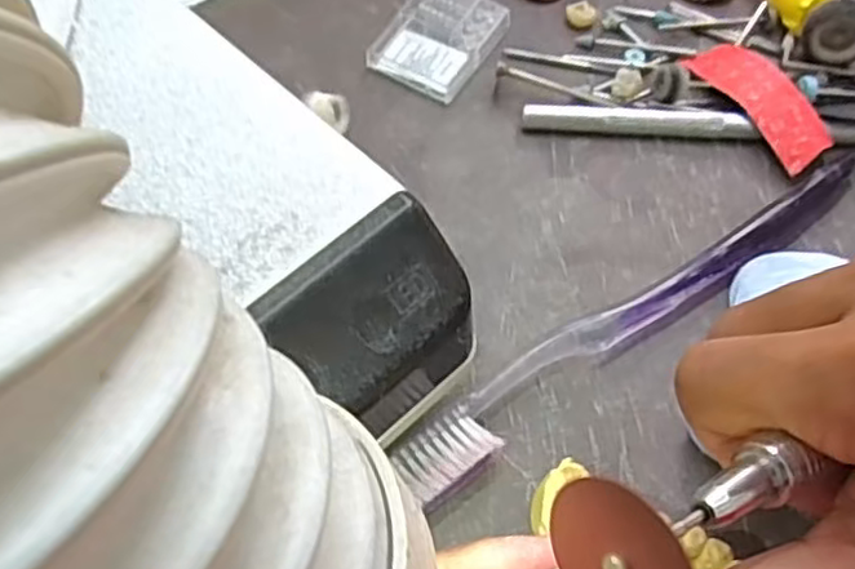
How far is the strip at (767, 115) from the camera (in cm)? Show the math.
Edge pixels: (712, 47), (818, 158)
True size ≈ 5.2 cm
Apparent size = √((818 − 712)² + (158 − 47)²) = 153 px
Focal length ≈ 850 px
Distance from the camera = focal length × true size / apparent size = 850 × 5.2 / 153 = 28.9 cm
